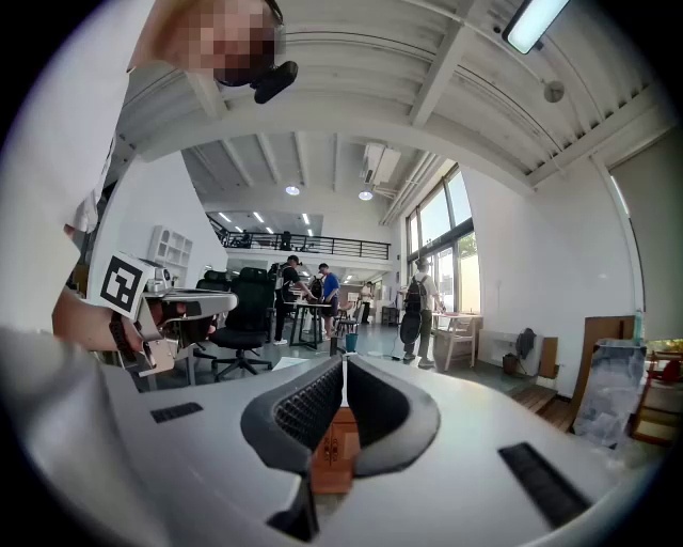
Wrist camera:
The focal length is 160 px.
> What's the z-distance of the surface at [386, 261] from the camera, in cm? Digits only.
721
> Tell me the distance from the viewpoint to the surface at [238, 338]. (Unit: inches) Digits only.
51
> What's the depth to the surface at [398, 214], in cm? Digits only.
662
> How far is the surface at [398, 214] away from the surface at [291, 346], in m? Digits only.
6.48
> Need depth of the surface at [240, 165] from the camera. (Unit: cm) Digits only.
533
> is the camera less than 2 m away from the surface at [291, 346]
no
